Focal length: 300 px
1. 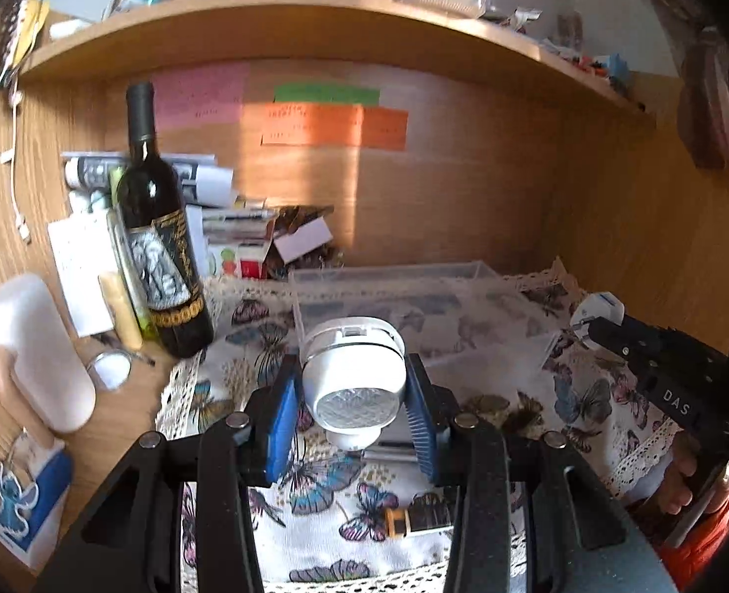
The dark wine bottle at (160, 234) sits 8.7 inches from the camera.
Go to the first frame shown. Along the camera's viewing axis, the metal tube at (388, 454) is 8.9 inches out.
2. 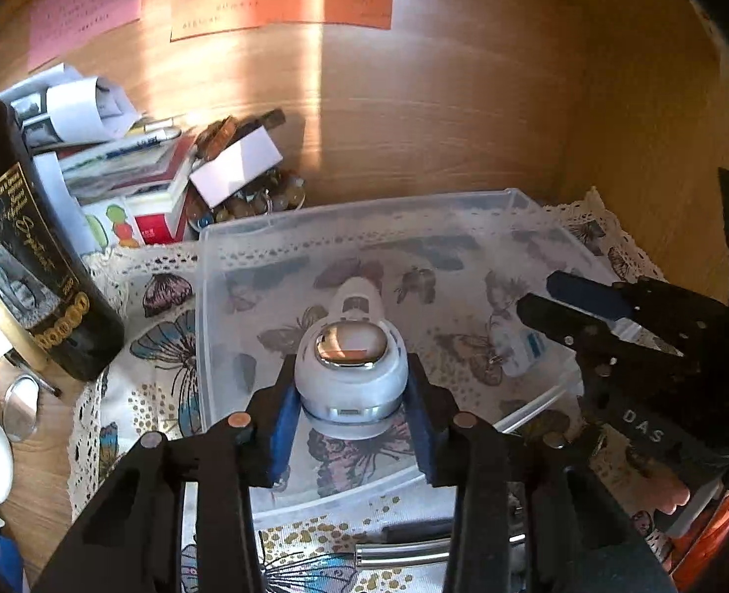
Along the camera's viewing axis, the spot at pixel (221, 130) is 7.4 inches out.
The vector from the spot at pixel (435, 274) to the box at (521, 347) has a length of 3.8 inches.
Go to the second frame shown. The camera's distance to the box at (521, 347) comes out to 8.1 inches.
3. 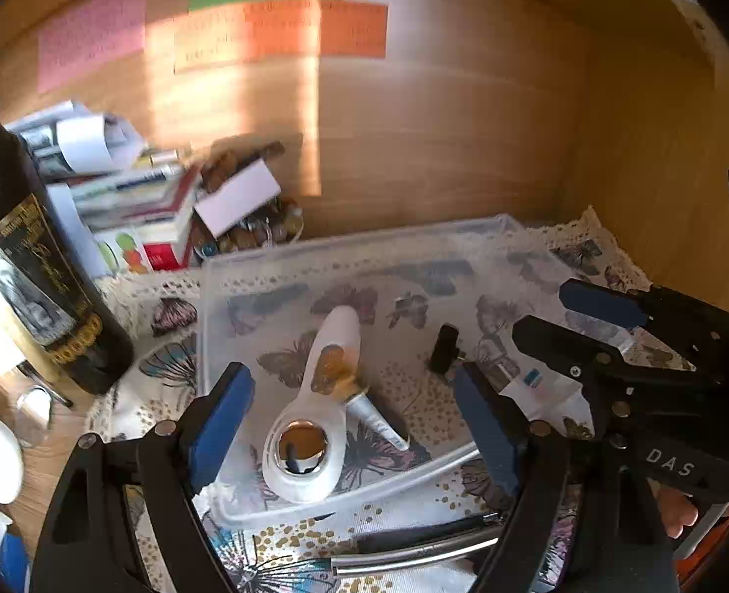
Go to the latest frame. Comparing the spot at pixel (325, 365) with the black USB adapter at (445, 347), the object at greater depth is the black USB adapter at (445, 347).
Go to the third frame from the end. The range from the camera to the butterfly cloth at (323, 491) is 7.6 inches.
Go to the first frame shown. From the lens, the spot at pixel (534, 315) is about 11.8 inches away.
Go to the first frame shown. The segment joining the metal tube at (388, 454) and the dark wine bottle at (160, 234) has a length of 10.7 inches.
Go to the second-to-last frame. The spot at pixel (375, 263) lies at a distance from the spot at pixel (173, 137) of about 7.4 inches.
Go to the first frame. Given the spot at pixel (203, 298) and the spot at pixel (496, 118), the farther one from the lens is the spot at pixel (496, 118).
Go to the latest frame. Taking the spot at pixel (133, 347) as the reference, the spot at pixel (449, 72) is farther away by 2.0 inches.
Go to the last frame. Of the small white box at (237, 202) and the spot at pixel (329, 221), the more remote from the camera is the spot at pixel (329, 221).
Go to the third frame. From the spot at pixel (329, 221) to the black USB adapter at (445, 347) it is 8.0 inches.
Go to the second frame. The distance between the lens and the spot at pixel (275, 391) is 3.7 inches.
